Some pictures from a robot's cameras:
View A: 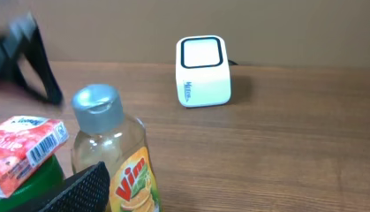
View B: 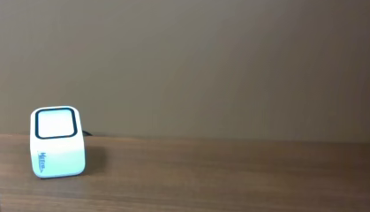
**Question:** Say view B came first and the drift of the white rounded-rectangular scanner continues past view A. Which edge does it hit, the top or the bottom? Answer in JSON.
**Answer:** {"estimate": "the top"}

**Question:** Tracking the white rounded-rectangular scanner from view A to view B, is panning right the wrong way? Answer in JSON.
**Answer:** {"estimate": "yes"}

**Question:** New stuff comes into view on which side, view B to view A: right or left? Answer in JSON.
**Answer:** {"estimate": "left"}

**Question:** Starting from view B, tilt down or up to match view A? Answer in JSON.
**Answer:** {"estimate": "down"}

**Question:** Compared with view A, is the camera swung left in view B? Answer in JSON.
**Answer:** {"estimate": "no"}

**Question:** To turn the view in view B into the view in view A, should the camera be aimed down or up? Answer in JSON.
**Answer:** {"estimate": "down"}

